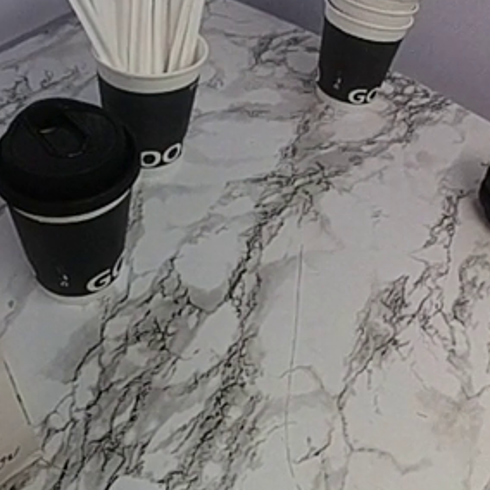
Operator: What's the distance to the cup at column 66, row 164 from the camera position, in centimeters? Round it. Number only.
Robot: 30
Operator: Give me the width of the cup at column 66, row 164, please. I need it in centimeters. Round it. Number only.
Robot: 8
